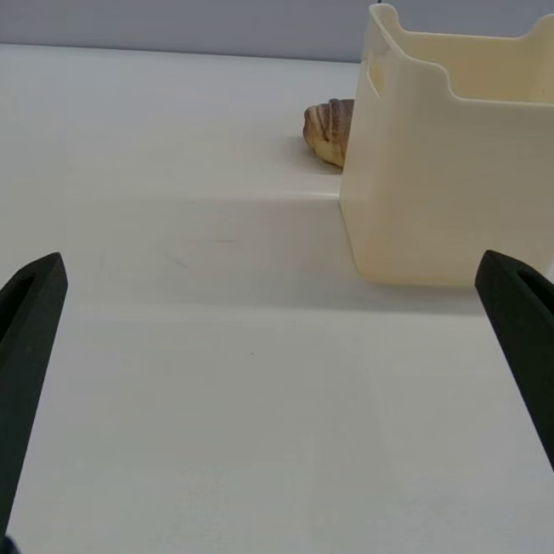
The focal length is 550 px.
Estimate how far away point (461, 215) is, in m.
0.278
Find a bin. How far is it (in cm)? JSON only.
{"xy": [476, 183], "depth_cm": 26.5}
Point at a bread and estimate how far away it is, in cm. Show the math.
Position in the image: (329, 130)
Edge pixels: (321, 160), (330, 99)
Size in the image = √((330 − 321)² + (160 − 99)²) = 62 px
True size ≈ 4.4 cm
Depth = focal length × true size / size in the image = 550 × 4.4 / 62 = 39.0 cm
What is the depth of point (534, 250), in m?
0.293
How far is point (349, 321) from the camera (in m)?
0.289
